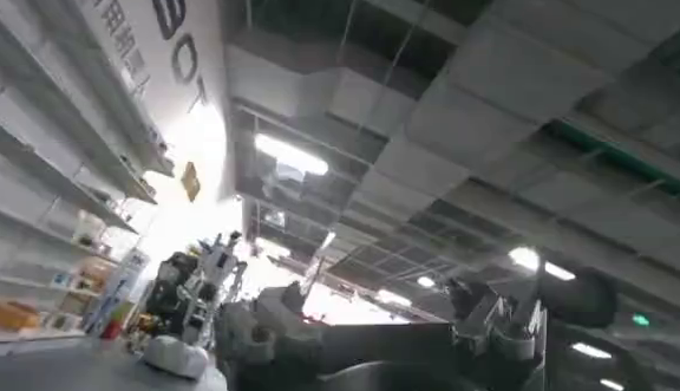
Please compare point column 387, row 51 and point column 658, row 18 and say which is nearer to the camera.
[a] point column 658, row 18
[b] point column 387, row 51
[a] point column 658, row 18

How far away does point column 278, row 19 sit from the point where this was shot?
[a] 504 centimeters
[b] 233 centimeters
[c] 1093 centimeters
[a] 504 centimeters

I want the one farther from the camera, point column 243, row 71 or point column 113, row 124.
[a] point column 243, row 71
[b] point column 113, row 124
[a] point column 243, row 71

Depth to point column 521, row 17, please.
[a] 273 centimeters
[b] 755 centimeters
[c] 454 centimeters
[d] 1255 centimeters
[a] 273 centimeters

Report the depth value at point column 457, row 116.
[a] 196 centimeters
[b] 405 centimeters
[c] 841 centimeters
[b] 405 centimeters

